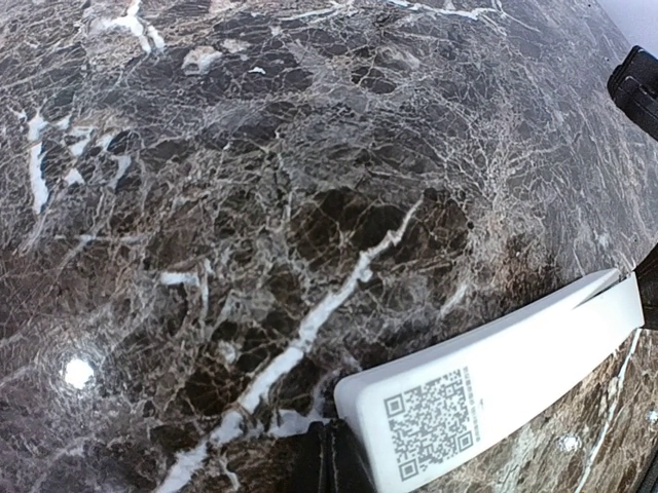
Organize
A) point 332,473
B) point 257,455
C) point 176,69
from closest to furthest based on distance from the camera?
1. point 332,473
2. point 257,455
3. point 176,69

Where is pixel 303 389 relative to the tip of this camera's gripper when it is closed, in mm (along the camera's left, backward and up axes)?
(7, -6, 12)

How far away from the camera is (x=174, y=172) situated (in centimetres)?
10.3

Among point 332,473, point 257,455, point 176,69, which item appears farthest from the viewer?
point 176,69

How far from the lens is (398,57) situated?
143mm

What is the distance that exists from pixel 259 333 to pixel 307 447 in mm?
36

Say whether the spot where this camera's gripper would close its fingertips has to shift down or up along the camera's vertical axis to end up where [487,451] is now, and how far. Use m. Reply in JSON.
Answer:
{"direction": "down", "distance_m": 0.024}

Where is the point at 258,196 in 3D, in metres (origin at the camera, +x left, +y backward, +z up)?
(0.019, -0.109, 0.016)

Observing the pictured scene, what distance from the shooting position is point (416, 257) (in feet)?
0.39

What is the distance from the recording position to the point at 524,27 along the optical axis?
0.20 meters

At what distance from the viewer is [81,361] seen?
82mm

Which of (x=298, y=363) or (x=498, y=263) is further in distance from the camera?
(x=498, y=263)

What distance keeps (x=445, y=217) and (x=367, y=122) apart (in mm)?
46

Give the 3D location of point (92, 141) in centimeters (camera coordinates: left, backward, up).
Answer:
(7.6, -9.7, 3.6)

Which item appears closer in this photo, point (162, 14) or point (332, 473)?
point (332, 473)

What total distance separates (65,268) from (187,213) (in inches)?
1.67

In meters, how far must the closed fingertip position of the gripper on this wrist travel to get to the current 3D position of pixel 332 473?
0.02

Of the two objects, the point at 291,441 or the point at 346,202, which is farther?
the point at 346,202

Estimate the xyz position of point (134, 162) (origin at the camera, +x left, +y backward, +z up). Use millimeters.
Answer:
(59, -100, 27)

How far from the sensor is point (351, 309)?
0.11 m

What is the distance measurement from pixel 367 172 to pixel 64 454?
0.450 feet

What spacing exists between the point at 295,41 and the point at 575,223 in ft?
0.54

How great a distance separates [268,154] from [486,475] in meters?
0.14

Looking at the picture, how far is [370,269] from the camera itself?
0.11 metres

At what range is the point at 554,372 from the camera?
0.10m

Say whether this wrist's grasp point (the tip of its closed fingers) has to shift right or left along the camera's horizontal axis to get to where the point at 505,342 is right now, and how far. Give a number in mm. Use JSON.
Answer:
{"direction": "right", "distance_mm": 55}

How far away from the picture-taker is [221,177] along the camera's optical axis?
107 mm
